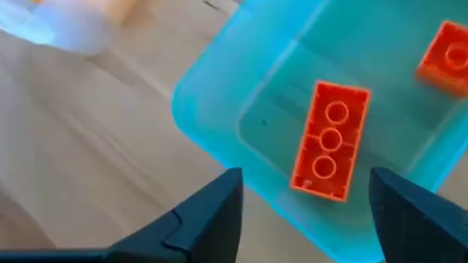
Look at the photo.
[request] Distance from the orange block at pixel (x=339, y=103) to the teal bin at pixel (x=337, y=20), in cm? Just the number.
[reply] 6.9
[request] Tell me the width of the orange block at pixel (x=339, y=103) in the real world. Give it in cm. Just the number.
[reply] 3.1
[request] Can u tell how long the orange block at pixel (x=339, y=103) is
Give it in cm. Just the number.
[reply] 6.5
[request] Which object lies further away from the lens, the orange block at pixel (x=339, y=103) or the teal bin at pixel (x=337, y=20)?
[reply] teal bin
